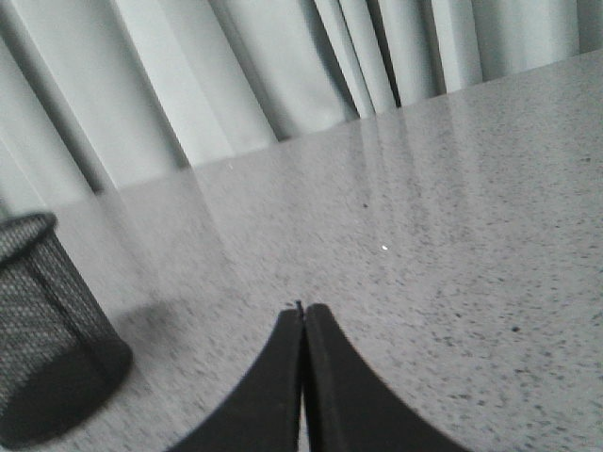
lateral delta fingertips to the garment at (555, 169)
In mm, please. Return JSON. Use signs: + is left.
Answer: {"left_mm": null}
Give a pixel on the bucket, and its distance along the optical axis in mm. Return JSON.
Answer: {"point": [41, 330], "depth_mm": 234}
